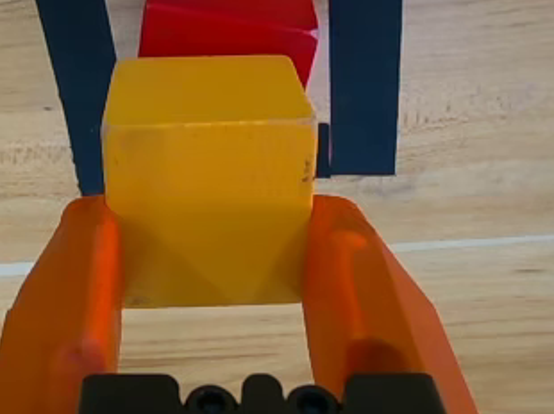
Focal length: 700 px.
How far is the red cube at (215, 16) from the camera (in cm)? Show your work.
Actual size ≈ 3.9 cm
Edges: (146, 4), (316, 35)
Size in pixels = √((316 - 146)² + (35 - 4)²) = 173 px
Depth = focal length × actual size / size in pixels = 700 × 3.9 / 173 = 15.8 cm
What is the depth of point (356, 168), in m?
0.221
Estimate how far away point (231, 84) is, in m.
0.136
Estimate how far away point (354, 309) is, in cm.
10.7
